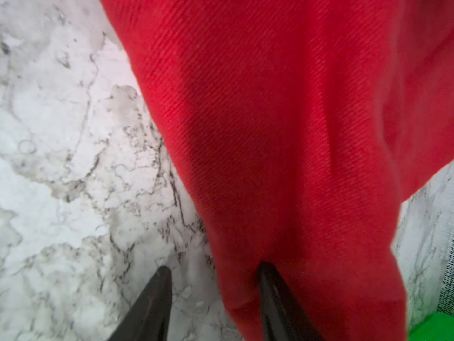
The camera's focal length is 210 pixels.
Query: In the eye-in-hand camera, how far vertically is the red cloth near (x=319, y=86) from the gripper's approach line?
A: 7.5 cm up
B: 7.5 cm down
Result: A
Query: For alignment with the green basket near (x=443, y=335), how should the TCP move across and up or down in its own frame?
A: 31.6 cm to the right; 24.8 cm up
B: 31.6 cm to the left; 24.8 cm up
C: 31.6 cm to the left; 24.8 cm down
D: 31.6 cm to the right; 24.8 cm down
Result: D
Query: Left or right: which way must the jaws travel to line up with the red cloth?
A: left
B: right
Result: B
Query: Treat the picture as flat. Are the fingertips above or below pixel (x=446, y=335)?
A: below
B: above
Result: B
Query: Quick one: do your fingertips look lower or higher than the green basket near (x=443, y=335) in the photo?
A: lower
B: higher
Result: B
